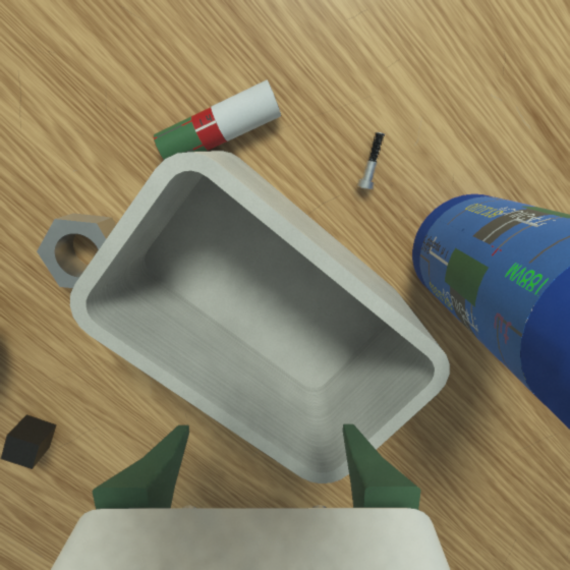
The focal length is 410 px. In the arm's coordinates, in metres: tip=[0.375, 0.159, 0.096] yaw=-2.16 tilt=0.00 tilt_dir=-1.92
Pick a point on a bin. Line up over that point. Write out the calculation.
Bin: pixel (257, 316)
Going straight down, the gripper lands at: (273, 321)
Gap right in the picture ≈ -0.011 m
Gap up in the picture ≈ 0.004 m
Picture right, in the arm's axes = (cos(yaw), sin(yaw)) = (cos(-2.16), sin(-2.16)) = (-0.556, -0.831)
Picture up, in the arm's axes = (-sin(yaw), cos(yaw)) = (0.831, -0.556)
Move = gap right · picture right + gap up · picture up = -0.011 · (-0.556, -0.831) + 0.004 · (0.831, -0.556) = (0.009, 0.007) m
Goal = tip + move = (0.375, 0.159) + (0.009, 0.007) = (0.384, 0.166) m
Length of the move = √(0.009² + 0.007²) = 0.011 m
Lined up to begin with (within 0.02 m)? 0.011 < 0.02, so yes
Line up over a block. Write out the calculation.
Block: pixel (27, 442)
Going straight down, the gripper lands at: (273, 321)
Gap right in the picture ≈ -0.160 m
Gap up in the picture ≈ -0.074 m
Picture right, in the arm's axes = (cos(yaw), sin(yaw)) = (cos(-2.16), sin(-2.16)) = (-0.556, -0.831)
Picture up, in the arm's axes = (-sin(yaw), cos(yaw)) = (0.831, -0.556)
Move = gap right · picture right + gap up · picture up = -0.160 · (-0.556, -0.831) + (-0.074) · (0.831, -0.556) = (0.027, 0.174) m
Goal = tip + move = (0.375, 0.159) + (0.027, 0.174) = (0.402, 0.333) m
Length of the move = √(0.027² + 0.174²) = 0.176 m
Lined up to begin with (within 0.02 m)? 0.176 ≥ 0.02, so no
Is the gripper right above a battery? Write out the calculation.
Battery: pixel (220, 122)
Going straight down, the gripper lands at: (273, 321)
Gap right in the picture ≈ -0.024 m
Gap up in the picture ≈ 0.115 m
Picture right, in the arm's axes = (cos(yaw), sin(yaw)) = (cos(-2.16), sin(-2.16)) = (-0.556, -0.831)
Picture up, in the arm's axes = (-sin(yaw), cos(yaw)) = (0.831, -0.556)
Move = gap right · picture right + gap up · picture up = -0.024 · (-0.556, -0.831) + 0.115 · (0.831, -0.556) = (0.109, -0.044) m
Goal = tip + move = (0.375, 0.159) + (0.109, -0.044) = (0.484, 0.115) m
Length of the move = √(0.109² + (-0.044)²) = 0.118 m
Lined up (within 0.02 m)? 0.118 ≥ 0.02, so no
